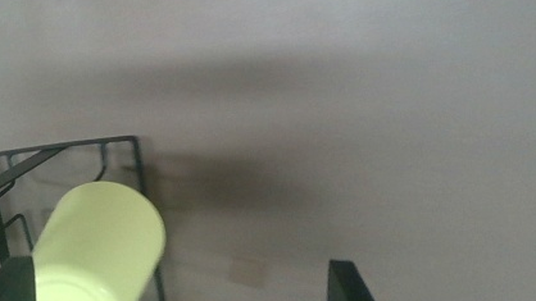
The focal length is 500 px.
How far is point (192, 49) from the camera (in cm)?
37.4
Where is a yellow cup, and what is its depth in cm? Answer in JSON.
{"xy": [96, 251], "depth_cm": 25.9}
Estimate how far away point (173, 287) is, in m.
0.403
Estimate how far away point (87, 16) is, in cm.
37.9
